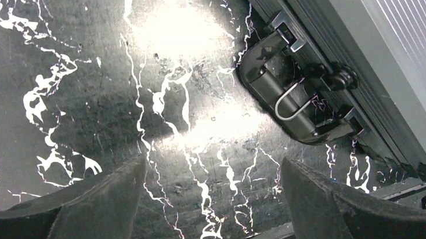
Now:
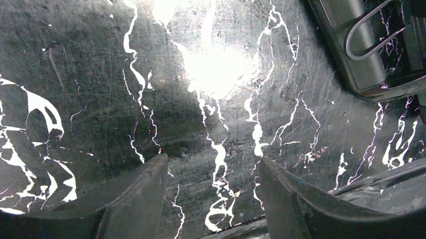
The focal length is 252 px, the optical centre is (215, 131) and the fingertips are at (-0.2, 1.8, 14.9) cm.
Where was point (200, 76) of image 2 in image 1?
[184, 140]
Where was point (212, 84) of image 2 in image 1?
[193, 144]
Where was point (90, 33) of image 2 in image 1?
[119, 123]
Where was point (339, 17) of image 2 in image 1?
[268, 96]
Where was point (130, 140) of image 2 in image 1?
[143, 183]
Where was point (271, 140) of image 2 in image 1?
[241, 178]
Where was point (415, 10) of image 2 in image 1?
[316, 87]
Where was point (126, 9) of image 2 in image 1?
[137, 107]
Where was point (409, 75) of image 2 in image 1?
[330, 126]
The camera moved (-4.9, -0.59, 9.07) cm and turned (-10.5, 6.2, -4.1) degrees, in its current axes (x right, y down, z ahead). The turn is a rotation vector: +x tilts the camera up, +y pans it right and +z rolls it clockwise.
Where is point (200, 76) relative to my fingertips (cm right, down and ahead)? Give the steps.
Same point in image 1: (184, 140)
Lens distortion: small
Corrected for the turn = (184, 140) rotated by (10.5, -6.2, 4.1) degrees = (156, 90)
Parallax in x = 156 - 200 = -44 px
Pixels from centre = 156 - 215 = -59 px
Depth = (focal length * move right - pixels from centre * move ahead) / parallax = (252 * (-4.9) - (-59) * 9.07) / (-44) = (-1234.8 - (-535.13)) / (-44) = -699.67 / (-44) = 15.9 cm
Right of the camera = (x - centre x) * depth / focal length = (200 - 215) * 15.9 / 252 = -0.9 cm
Down from the camera = (y - centre y) * depth / focal length = (76 - 131) * 15.9 / 252 = -3.5 cm
Offset = (right, down, depth) - fingertips = (-0.9, -3.5, 15.9) - (-0.2, 1.8, 14.9) = (-0.7, -5.3, 1.0) cm
Would the fingertips close on that exact spot? no
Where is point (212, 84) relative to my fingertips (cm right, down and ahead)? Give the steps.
Same point in image 1: (193, 144)
Lens distortion: small
Corrected for the turn = (193, 144) rotated by (10.5, -6.2, 4.1) degrees = (166, 95)
Parallax in x = 166 - 212 = -46 px
Pixels from centre = 166 - 215 = -49 px
Depth = (focal length * move right - pixels from centre * move ahead) / parallax = (252 * (-4.9) - (-49) * 9.07) / (-46) = (-1234.8 - (-444.43)) / (-46) = -790.37 / (-46) = 17.2 cm
Right of the camera = (x - centre x) * depth / focal length = (212 - 215) * 17.2 / 252 = -0.2 cm
Down from the camera = (y - centre y) * depth / focal length = (84 - 131) * 17.2 / 252 = -3.2 cm
Offset = (right, down, depth) - fingertips = (-0.2, -3.2, 17.2) - (-0.2, 1.8, 14.9) = (0.0, -5.0, 2.3) cm
Would the fingertips close on that exact spot? no
